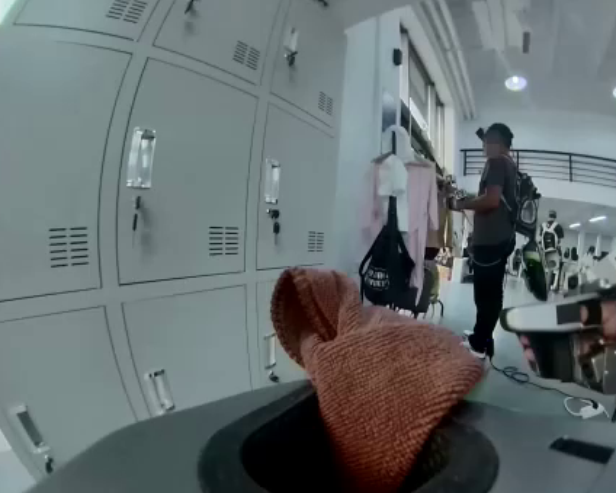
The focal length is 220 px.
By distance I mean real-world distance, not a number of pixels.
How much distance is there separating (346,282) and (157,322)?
0.43 metres

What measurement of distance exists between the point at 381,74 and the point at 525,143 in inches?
201.71

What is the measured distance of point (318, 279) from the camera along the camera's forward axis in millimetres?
97

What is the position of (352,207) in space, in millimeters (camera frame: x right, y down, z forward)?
(318, -291, 1579)

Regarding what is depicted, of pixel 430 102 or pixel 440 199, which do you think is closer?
pixel 440 199

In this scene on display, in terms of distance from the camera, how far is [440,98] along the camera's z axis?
4.60 meters

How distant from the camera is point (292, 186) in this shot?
1.938ft

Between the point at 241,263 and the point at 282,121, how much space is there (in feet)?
1.23

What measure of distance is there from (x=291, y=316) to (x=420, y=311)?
1.79 m

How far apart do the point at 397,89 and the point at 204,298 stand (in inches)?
104.72

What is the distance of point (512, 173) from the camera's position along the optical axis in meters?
1.04

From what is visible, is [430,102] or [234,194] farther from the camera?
[430,102]

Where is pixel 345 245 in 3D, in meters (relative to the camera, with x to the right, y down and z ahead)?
(0.261, -0.013, 1.541)

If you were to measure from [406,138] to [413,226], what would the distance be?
0.59 m

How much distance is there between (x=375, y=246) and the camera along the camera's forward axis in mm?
1331

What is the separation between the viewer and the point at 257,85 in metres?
0.48

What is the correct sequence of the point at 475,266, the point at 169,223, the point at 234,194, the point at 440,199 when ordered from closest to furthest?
the point at 169,223
the point at 234,194
the point at 475,266
the point at 440,199

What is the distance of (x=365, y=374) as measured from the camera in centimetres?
6.3

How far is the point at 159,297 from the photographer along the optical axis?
374mm

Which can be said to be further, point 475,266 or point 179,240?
point 475,266

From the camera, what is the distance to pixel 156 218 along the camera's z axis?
1.210ft

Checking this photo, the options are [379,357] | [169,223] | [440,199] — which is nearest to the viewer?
[379,357]

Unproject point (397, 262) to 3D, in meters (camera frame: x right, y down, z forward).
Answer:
(0.535, 0.089, 1.243)
